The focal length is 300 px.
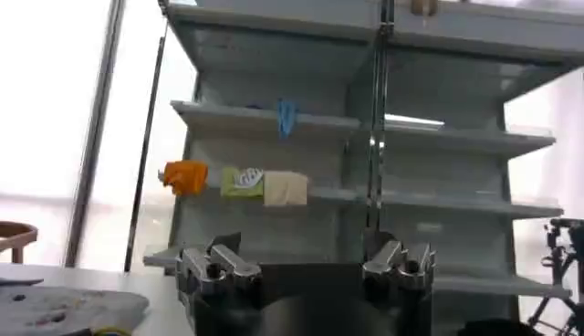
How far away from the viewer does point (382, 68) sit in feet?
4.244

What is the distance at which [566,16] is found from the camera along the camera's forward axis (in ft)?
4.467

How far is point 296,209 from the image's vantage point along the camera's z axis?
170.1 cm

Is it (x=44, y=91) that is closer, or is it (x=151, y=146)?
(x=151, y=146)

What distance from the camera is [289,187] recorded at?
133.9 cm

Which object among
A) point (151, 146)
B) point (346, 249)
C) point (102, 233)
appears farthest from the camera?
point (102, 233)

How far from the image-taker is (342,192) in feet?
4.513

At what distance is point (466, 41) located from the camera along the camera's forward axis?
130.3cm

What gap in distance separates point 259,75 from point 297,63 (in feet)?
0.908

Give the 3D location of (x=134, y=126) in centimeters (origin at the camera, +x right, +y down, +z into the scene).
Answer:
(-105.5, -31.1, 197.1)

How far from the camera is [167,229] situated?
5.244 feet

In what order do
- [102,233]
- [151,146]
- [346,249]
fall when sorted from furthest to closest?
[102,233]
[346,249]
[151,146]

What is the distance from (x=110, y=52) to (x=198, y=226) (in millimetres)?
1367

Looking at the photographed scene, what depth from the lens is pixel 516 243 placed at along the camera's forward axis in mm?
1760

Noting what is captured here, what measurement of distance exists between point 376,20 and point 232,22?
25.21 inches

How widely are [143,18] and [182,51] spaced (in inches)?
32.95

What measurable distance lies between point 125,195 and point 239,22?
1291 millimetres

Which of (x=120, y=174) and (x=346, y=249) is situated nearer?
(x=346, y=249)

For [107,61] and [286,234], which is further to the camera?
[107,61]

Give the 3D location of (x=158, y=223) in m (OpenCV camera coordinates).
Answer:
(-0.659, 0.236, 1.446)

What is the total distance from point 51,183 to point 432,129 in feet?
7.495

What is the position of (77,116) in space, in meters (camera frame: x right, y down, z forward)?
(-1.449, -0.381, 1.985)

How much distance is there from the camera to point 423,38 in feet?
4.287
